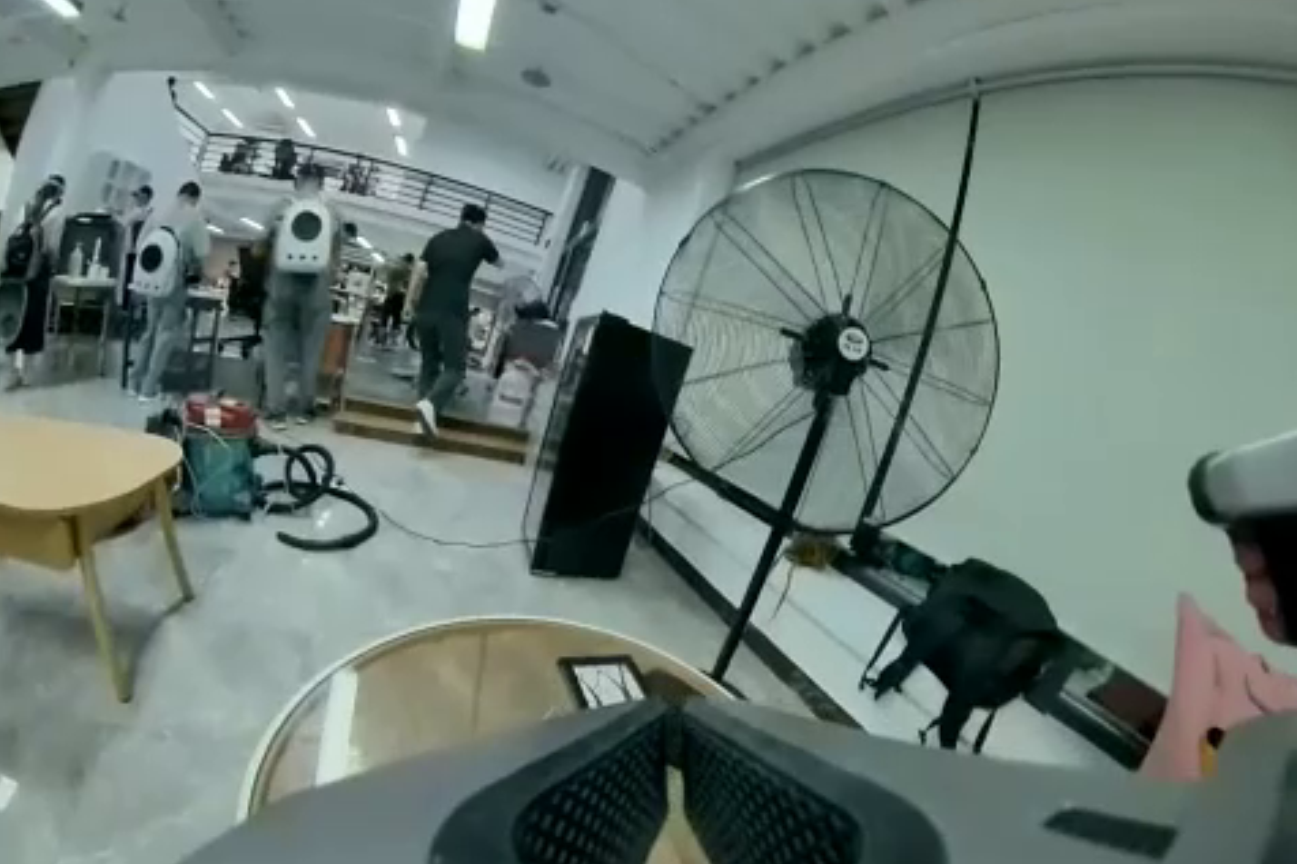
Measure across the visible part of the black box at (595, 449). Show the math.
Physical size: about 46.0 cm
Opposite edges: (554, 437), (653, 468)
Size in the image = sqrt((653 - 554)^2 + (468 - 437)^2) = 104 px
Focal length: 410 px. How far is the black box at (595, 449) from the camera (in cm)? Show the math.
Depth = focal length * physical size / size in the image = 410 * 46.0 / 104 = 181.3 cm
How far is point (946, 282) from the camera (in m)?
0.792
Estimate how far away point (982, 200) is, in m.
1.271
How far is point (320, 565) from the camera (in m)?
1.290
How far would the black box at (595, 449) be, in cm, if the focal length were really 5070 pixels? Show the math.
Depth = focal length * physical size / size in the image = 5070 * 46.0 / 104 = 2242.5 cm
